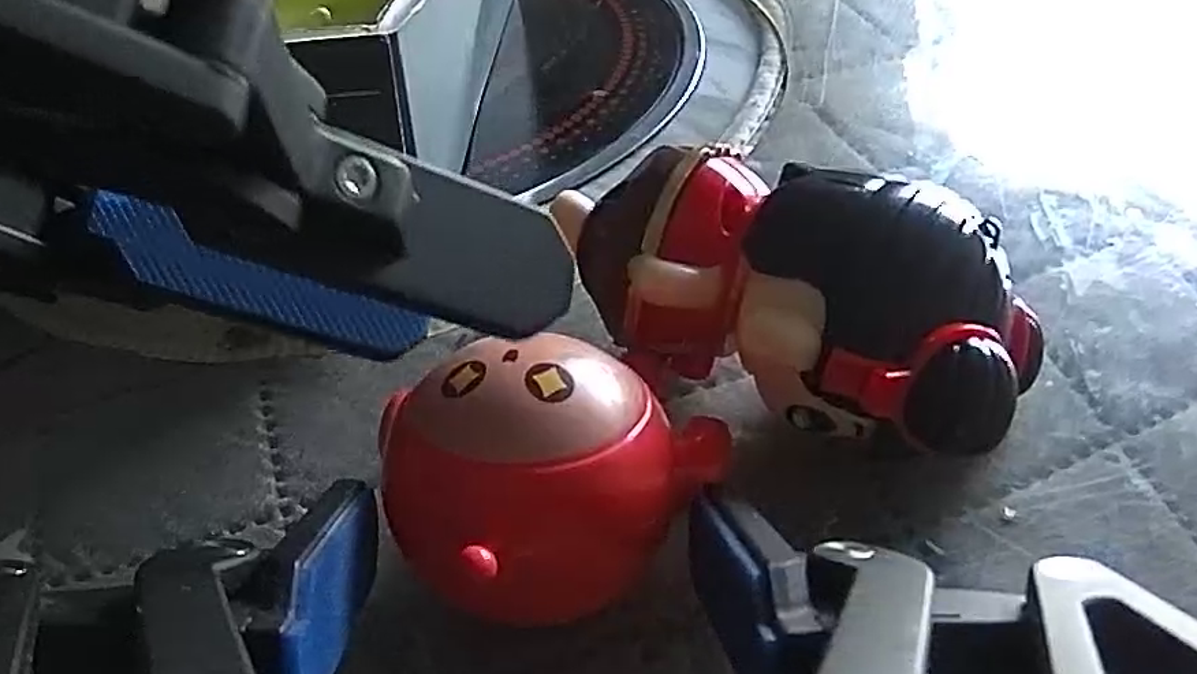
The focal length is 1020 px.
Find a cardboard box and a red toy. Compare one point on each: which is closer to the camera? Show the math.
Cardboard box: at (407, 78), depth: about 21.9 cm
Red toy: at (536, 473), depth: about 12.4 cm
Comparison: 12.4 < 21.9
Closer: red toy
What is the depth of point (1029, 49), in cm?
32.7
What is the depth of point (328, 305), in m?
0.168
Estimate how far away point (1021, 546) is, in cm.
17.4
